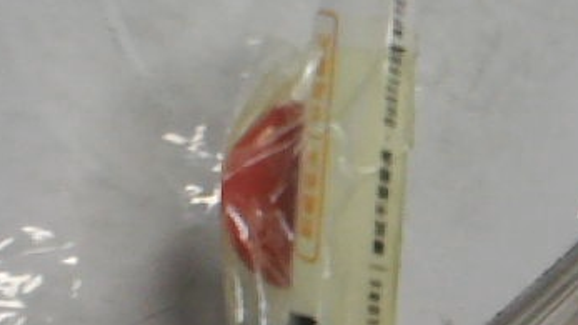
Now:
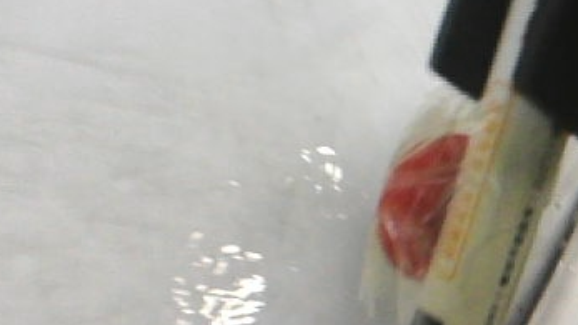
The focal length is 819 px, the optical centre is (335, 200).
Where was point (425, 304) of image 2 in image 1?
moved
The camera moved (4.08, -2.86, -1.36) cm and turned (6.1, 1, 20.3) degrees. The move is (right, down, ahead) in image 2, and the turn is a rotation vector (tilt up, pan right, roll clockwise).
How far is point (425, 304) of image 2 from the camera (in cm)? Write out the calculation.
In image 1: it moved, so can't triangulate
Depth by eye: about 15.0 cm
